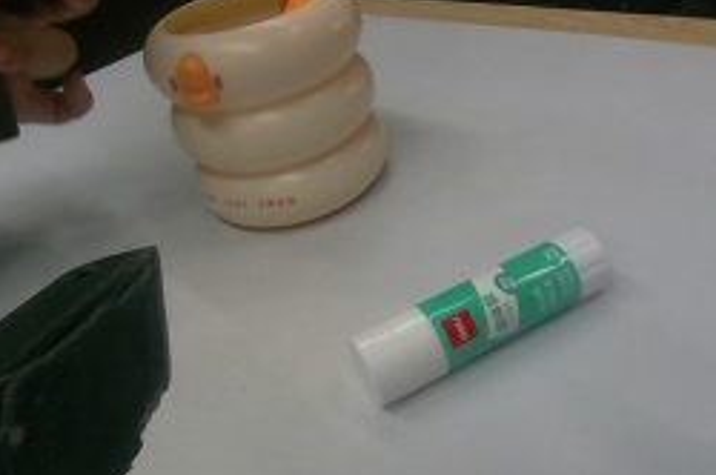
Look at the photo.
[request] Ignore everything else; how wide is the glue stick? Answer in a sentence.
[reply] The span of the glue stick from edge to edge is 1 inch.
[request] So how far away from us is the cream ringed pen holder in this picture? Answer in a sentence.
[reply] The cream ringed pen holder sits 10 inches from the camera.
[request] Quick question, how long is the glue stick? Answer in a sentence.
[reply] The estimated length of the glue stick is 4 inches.
